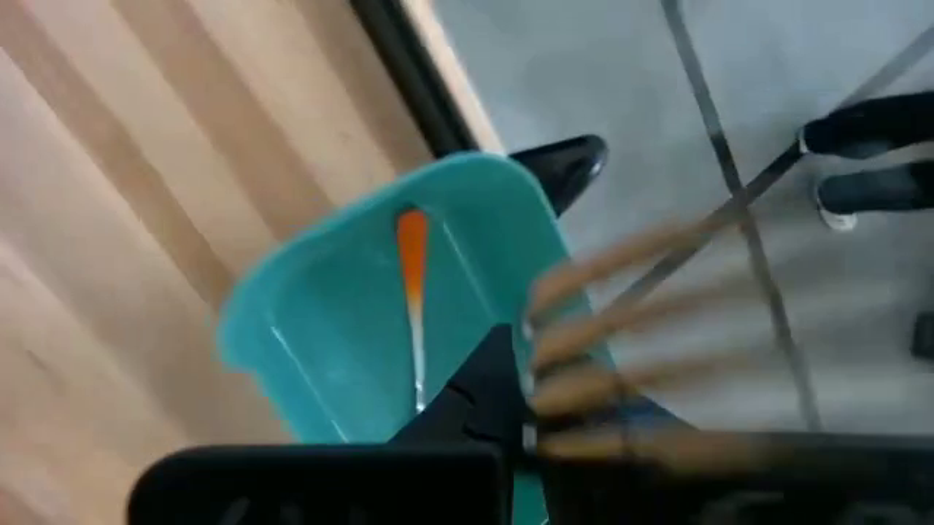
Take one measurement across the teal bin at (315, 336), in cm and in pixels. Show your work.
True size ≈ 16.2 cm
Edges: (270, 397), (528, 174)
Apparent size = √((528 - 270)² + (397 - 174)²) = 341 px
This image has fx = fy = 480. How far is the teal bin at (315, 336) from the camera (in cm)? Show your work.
Depth = focal length · true size / apparent size = 480 · 16.2 / 341 = 22.8 cm
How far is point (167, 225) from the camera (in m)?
0.219
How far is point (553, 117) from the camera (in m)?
1.317
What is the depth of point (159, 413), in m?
0.222
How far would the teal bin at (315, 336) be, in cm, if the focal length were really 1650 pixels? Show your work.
Depth = focal length · true size / apparent size = 1650 · 16.2 / 341 = 78.4 cm
